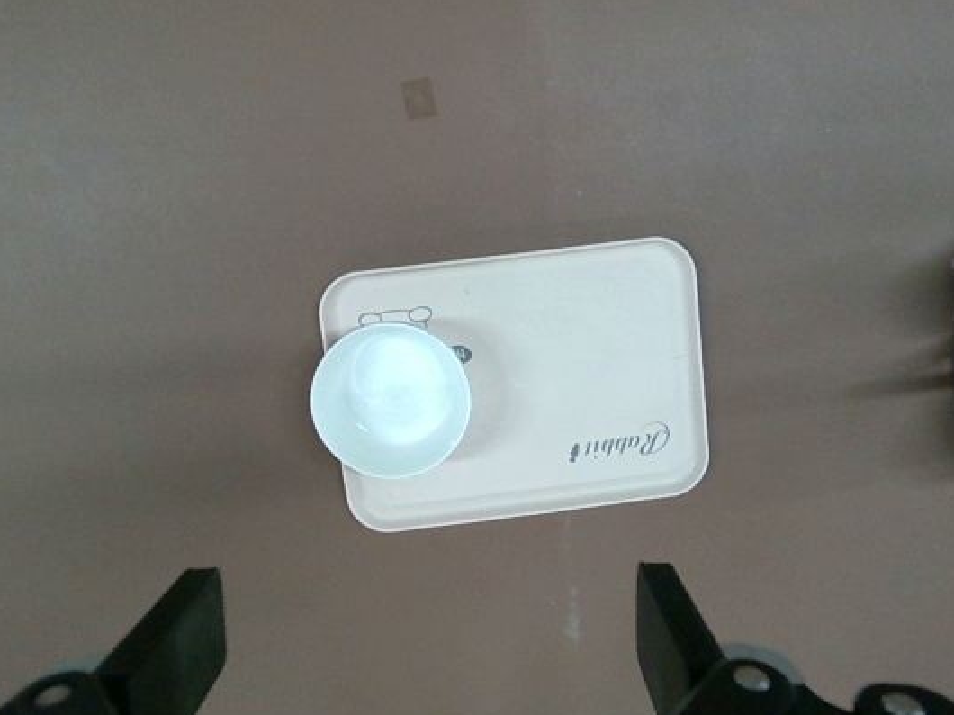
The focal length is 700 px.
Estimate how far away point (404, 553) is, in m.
0.600
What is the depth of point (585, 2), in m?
0.542
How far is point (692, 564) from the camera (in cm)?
61.1
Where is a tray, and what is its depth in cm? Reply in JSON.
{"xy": [573, 341], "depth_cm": 57.8}
